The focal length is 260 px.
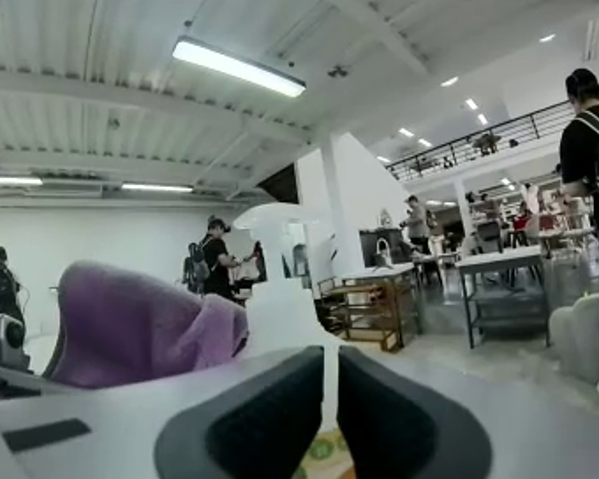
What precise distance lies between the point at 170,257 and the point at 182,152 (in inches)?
78.13

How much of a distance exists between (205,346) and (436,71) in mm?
3148

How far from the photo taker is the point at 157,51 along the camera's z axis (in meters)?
1.882

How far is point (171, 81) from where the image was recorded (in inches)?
91.51

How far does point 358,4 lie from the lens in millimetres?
1545

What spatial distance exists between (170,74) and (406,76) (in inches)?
98.12

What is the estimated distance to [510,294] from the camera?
1924mm

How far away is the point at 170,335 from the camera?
0.135m

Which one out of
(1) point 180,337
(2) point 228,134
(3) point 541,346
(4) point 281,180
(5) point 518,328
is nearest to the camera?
(1) point 180,337

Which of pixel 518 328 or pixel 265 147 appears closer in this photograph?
pixel 518 328

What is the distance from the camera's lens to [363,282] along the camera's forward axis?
295.1 centimetres

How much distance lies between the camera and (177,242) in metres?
4.864

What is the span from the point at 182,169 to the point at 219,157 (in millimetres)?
816

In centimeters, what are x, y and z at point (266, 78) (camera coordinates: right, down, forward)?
(-30.4, -137.9, 205.4)

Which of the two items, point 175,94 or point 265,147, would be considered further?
point 265,147

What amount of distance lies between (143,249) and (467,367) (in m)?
4.997

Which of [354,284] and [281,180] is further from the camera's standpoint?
[281,180]

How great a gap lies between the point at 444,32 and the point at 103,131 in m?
4.089

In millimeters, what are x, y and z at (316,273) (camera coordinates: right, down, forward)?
(247, 517, 3958)

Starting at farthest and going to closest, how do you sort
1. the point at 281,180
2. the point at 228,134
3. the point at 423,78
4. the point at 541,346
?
1. the point at 281,180
2. the point at 228,134
3. the point at 423,78
4. the point at 541,346

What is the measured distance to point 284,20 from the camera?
1.777 meters

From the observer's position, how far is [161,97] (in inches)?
97.57

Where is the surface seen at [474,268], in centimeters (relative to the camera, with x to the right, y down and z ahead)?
(146.3, 26.6, 195.7)
